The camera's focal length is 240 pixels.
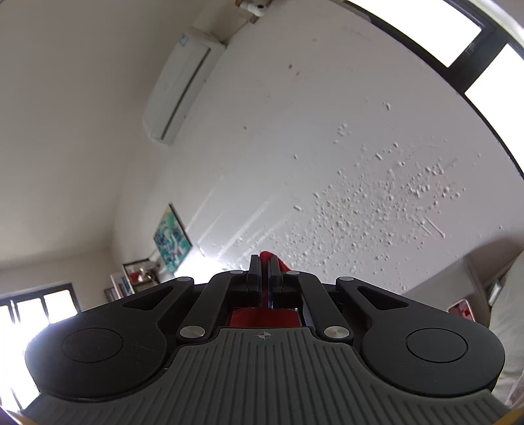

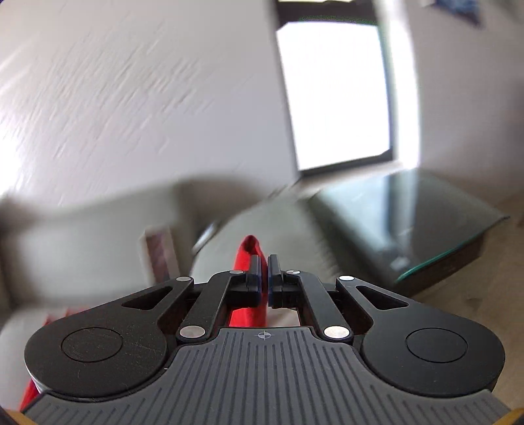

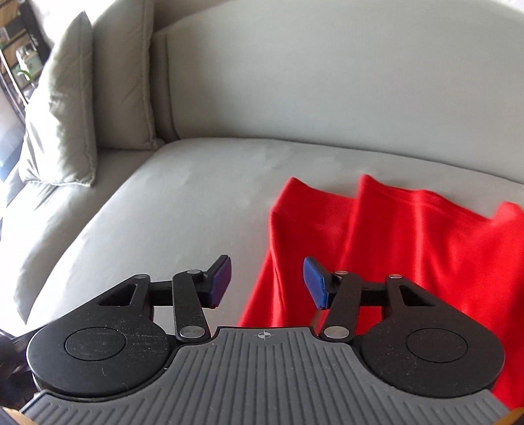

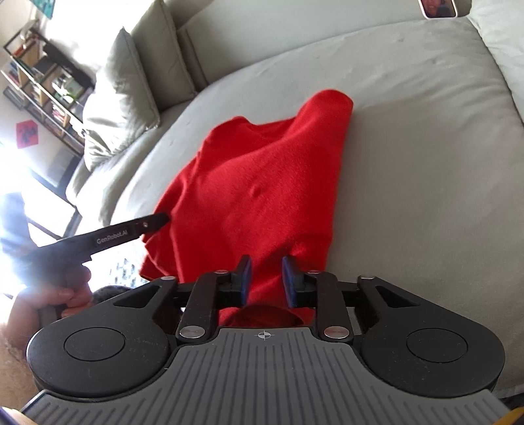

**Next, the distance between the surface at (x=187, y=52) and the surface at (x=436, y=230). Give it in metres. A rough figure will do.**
0.9

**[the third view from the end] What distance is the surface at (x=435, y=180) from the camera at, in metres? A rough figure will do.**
0.8

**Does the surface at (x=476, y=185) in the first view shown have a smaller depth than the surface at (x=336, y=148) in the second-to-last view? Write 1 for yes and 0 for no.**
0

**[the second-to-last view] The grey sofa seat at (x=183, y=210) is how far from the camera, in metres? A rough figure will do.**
0.3

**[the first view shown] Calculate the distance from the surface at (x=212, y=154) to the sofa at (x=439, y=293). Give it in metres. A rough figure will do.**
1.3

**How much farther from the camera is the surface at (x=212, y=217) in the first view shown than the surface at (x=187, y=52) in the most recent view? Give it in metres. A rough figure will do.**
0.7

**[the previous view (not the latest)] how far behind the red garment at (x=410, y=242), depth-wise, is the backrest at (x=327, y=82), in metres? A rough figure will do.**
0.1

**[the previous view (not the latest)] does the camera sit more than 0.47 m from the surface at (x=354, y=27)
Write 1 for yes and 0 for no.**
0

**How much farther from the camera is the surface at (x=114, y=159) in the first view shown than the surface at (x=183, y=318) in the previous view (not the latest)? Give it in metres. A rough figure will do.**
1.8

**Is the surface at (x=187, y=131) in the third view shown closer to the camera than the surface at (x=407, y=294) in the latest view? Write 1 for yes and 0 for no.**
0

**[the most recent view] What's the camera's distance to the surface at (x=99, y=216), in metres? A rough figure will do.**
0.7

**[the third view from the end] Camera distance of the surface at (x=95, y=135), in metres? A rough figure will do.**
0.6

